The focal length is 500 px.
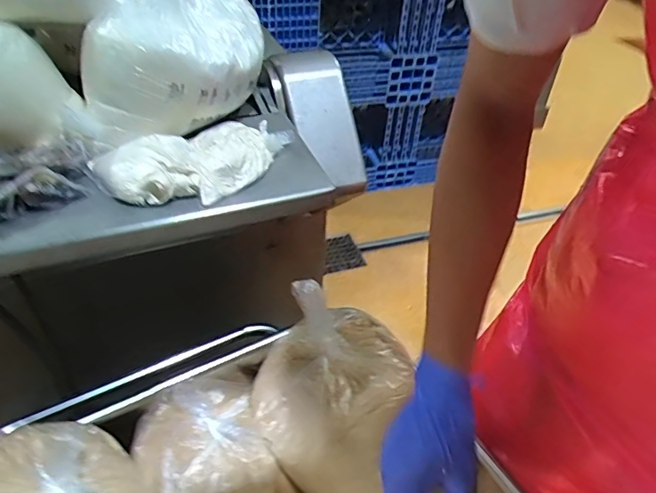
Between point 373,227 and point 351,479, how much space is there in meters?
1.60

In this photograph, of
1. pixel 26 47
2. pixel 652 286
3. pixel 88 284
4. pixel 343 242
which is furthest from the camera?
pixel 343 242

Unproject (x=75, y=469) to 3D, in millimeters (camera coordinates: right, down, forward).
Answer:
(-275, 242, 539)

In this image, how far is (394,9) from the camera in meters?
2.06

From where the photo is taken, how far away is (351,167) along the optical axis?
2.611 ft

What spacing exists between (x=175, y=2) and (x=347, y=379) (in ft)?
1.77

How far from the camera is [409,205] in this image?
2227 millimetres

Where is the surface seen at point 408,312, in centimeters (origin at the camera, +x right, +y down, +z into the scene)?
(28.0, 23.1, 172.9)

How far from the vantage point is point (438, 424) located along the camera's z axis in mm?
444

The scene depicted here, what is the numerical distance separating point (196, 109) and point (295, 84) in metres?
0.22

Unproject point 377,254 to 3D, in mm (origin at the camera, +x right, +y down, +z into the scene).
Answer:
(204, 31, 2056)

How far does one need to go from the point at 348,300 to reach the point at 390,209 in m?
0.57

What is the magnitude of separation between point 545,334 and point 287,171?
1.155 ft

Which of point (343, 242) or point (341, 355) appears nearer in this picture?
point (341, 355)

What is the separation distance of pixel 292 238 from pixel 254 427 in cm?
49.4

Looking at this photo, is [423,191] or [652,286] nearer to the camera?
[652,286]

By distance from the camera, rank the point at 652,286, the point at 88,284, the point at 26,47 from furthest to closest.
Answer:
the point at 88,284 → the point at 26,47 → the point at 652,286

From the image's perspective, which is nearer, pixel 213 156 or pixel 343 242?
pixel 213 156

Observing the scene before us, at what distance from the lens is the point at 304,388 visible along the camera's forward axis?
65.9 centimetres

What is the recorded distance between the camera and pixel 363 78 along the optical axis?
6.767ft

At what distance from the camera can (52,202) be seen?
0.56 meters

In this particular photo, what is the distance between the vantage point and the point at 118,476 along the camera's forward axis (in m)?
0.58

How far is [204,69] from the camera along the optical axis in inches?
24.16
